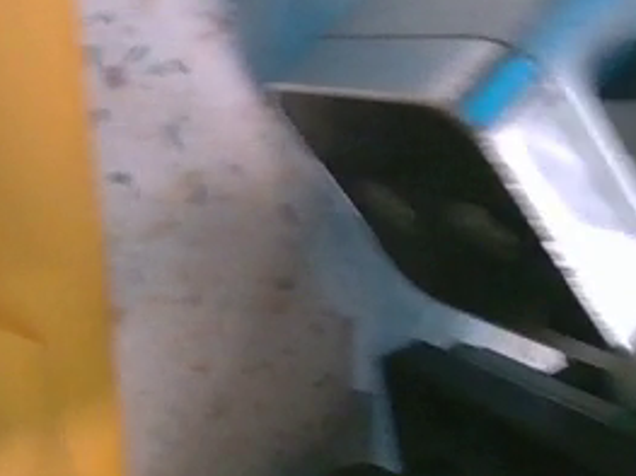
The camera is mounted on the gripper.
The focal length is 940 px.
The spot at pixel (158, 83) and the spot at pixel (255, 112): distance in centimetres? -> ~2.1 centimetres
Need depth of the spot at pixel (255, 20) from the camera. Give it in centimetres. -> Close to 12.6 centimetres.
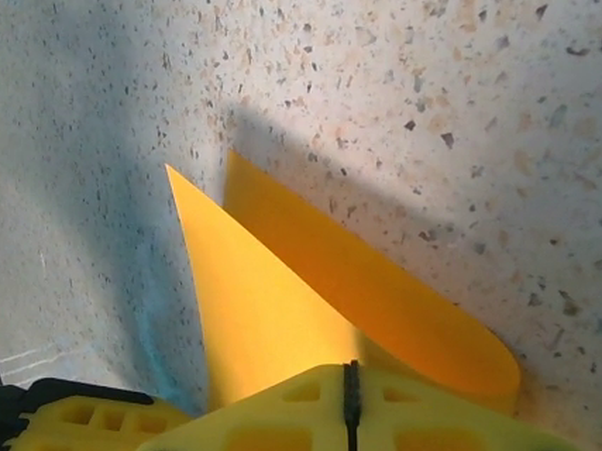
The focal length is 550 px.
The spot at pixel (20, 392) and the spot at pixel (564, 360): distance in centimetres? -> ~17.2 centimetres
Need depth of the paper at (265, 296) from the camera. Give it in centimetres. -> Close to 12.7 centimetres.
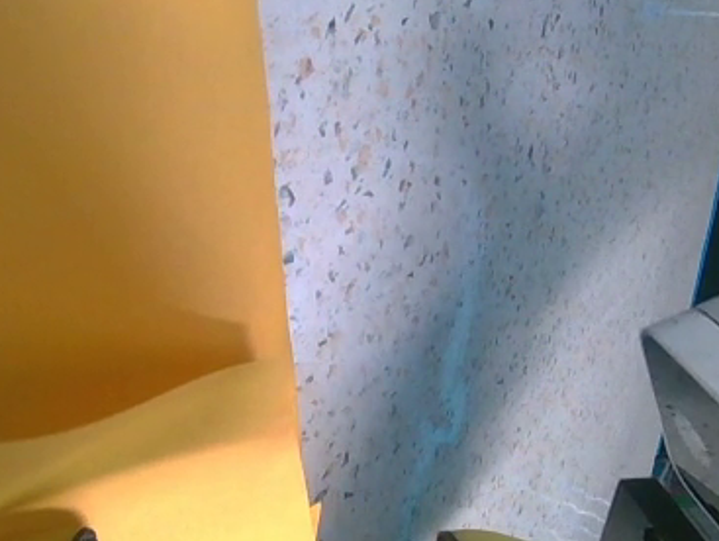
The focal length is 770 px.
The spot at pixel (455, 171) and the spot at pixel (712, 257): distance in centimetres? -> ~55.2 centimetres
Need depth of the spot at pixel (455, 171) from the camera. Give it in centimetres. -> Close to 17.3 centimetres.
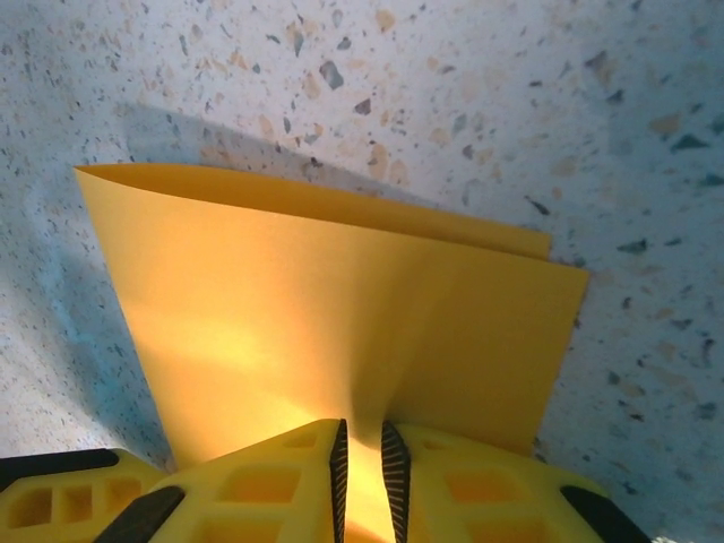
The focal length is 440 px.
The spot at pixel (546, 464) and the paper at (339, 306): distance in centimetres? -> ~4.5 centimetres
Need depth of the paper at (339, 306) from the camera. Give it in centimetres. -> Close to 8.3 centimetres.
